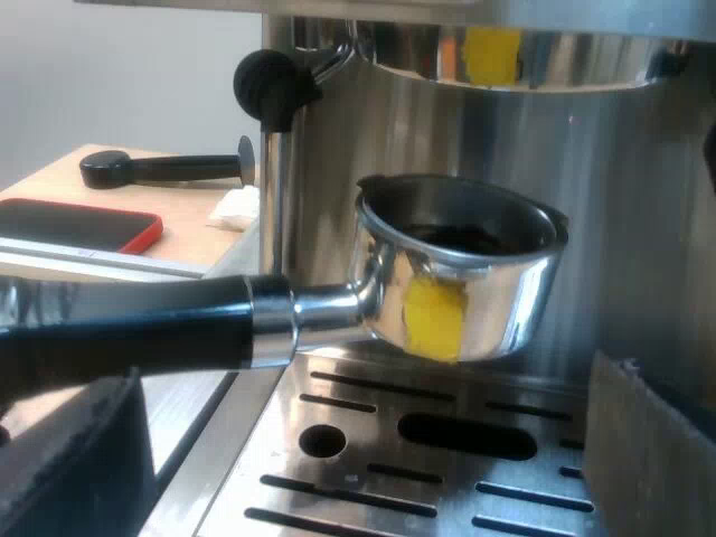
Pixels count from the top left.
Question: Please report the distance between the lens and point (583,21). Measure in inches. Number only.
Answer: 5.3

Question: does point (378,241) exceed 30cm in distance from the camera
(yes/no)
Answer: No

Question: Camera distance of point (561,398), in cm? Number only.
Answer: 29.7

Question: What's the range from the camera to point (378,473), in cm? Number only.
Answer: 25.9

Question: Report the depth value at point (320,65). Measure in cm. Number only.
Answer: 26.2

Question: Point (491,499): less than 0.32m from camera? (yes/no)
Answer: Yes

